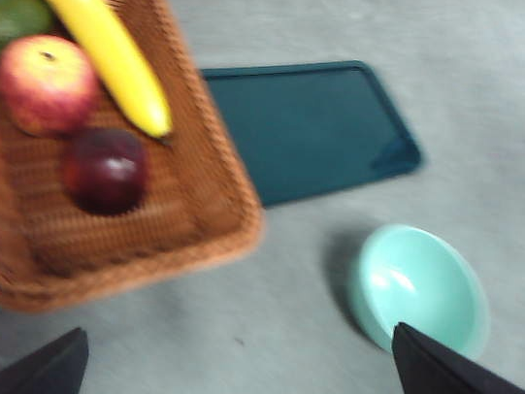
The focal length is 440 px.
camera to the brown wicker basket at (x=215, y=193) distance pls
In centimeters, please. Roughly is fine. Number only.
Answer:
36
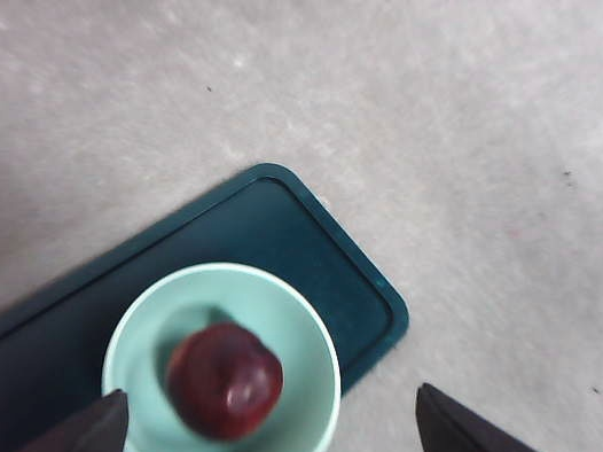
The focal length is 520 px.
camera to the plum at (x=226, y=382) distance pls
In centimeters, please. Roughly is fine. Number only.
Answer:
26
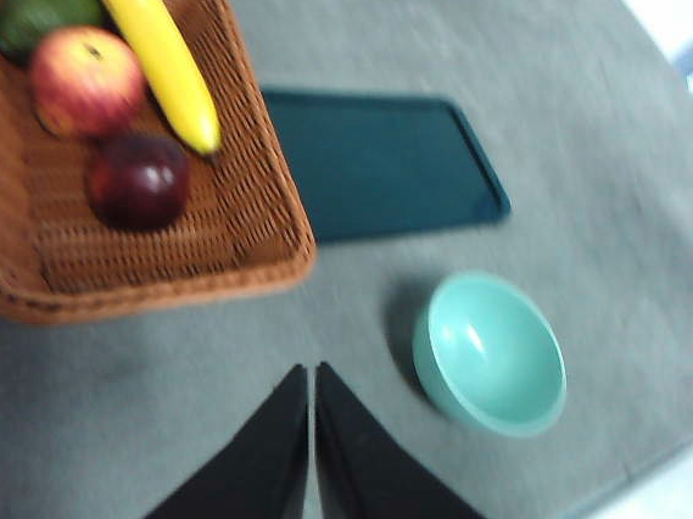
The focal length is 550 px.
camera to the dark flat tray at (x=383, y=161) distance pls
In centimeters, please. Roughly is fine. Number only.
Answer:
53
